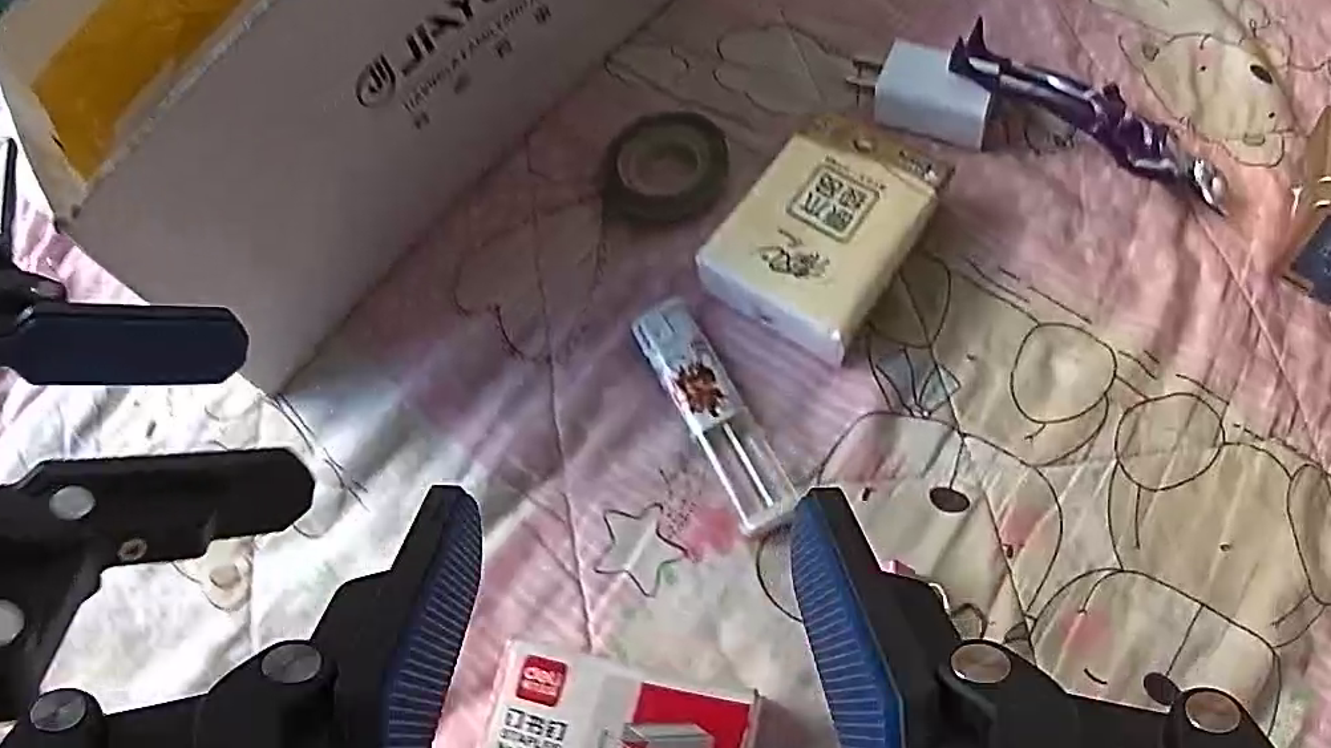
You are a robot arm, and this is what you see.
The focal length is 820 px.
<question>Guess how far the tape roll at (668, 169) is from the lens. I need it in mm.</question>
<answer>That's 298 millimetres.</answer>
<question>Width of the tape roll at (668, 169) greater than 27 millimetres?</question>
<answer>Yes</answer>
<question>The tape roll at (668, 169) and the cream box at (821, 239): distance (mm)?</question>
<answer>Looks like 76 millimetres.</answer>
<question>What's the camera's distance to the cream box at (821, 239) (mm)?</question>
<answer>243 millimetres.</answer>
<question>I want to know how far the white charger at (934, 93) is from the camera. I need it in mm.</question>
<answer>Approximately 270 millimetres.</answer>
